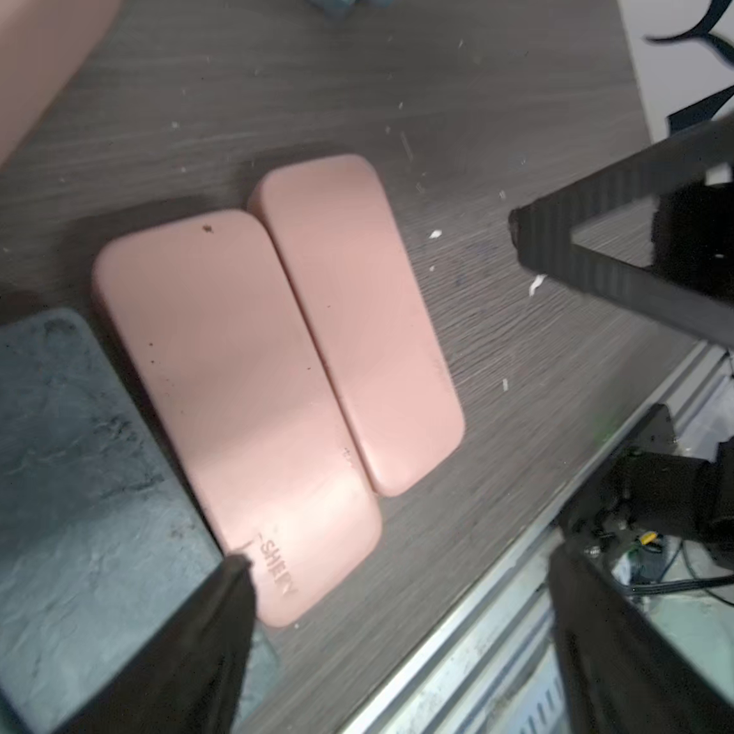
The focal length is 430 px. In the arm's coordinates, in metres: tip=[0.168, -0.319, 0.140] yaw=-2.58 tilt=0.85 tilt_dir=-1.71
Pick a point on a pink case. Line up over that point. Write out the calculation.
Pink case: pixel (319, 202)
Spot straight below the gripper: (254, 501)
Gap right in the image ≈ 0.025 m
Gap up in the image ≈ 0.125 m
Image right, in the arm's axes = (cos(yaw), sin(yaw)) = (cos(-2.58), sin(-2.58)) = (-0.846, -0.533)
Image up, in the arm's axes = (-sin(yaw), cos(yaw)) = (0.533, -0.846)
Move = gap right × image right + gap up × image up = 0.025 × (-0.846, -0.533) + 0.125 × (0.533, -0.846) = (0.045, -0.119) m
New position = tip + move = (0.168, -0.319) + (0.045, -0.119) = (0.213, -0.438) m
Distance to move = √(0.045² + (-0.119)²) = 0.127 m
Lined up to begin with (within 0.02 m)? 0.127 ≥ 0.02, so no
